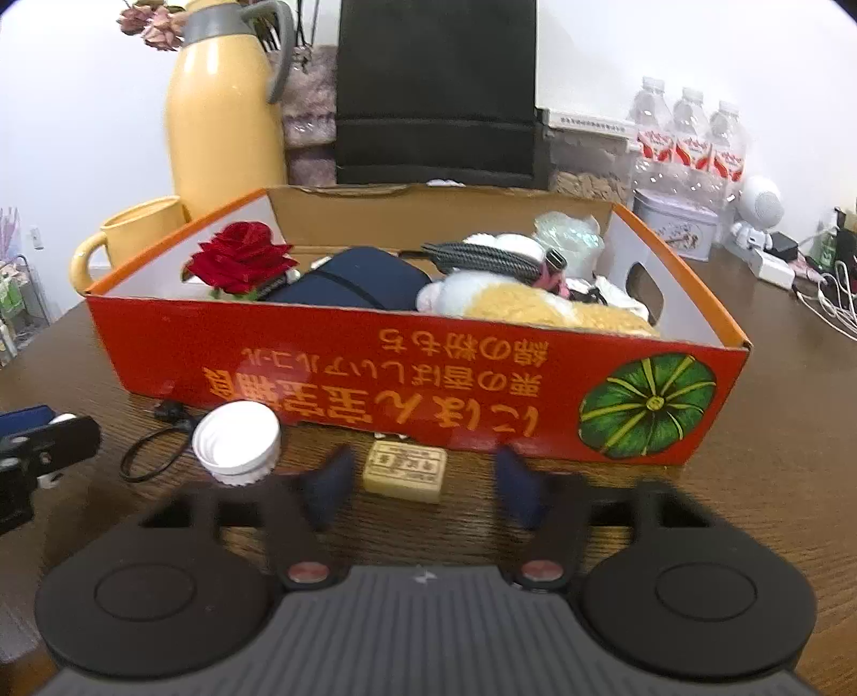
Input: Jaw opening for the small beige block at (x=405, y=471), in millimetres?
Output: 33 mm wide.
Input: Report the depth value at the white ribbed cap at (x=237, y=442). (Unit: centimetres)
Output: 15.8 cm, roughly.
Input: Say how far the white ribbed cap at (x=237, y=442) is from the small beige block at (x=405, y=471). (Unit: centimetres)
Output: Just about 7.5 cm.
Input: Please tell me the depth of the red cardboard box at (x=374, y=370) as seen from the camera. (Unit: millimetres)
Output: 152 mm from the camera.
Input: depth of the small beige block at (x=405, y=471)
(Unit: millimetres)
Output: Roughly 153 mm from the viewpoint.
